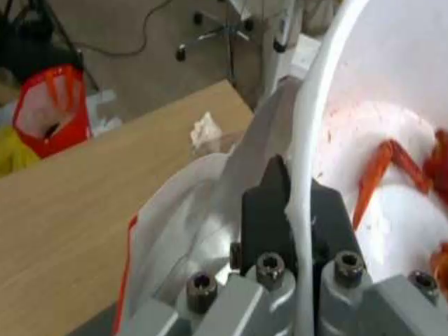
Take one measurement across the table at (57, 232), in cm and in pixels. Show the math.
Actual size: about 25.2 cm
Edges: (17, 173), (107, 305)
Apparent size = sqrt((107 - 17)^2 + (305 - 173)^2) = 160 px
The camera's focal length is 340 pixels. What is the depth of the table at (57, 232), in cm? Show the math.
Depth = focal length * actual size / apparent size = 340 * 25.2 / 160 = 53.5 cm
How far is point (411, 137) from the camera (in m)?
0.22
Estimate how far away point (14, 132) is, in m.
1.16
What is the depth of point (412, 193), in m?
0.21
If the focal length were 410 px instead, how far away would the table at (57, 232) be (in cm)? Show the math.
Depth = focal length * actual size / apparent size = 410 * 25.2 / 160 = 64.6 cm
